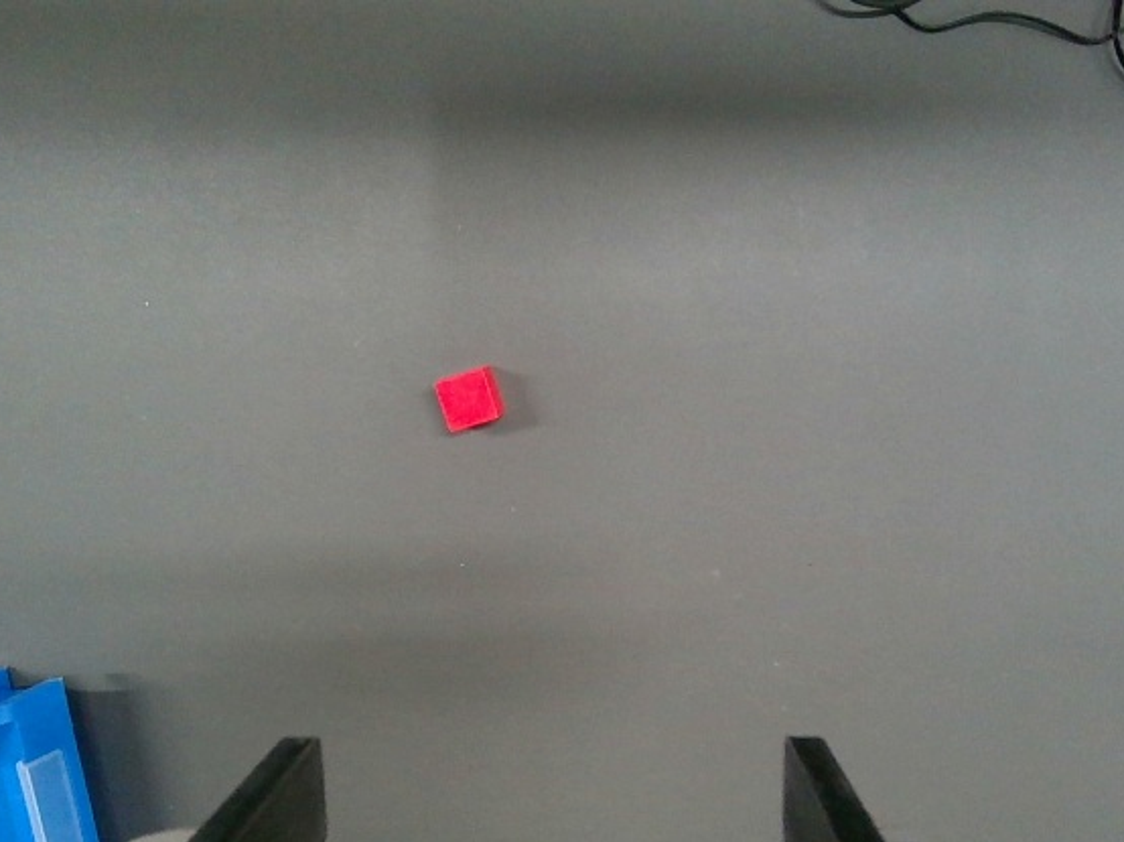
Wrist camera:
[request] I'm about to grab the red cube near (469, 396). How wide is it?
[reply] 4.4 centimeters.
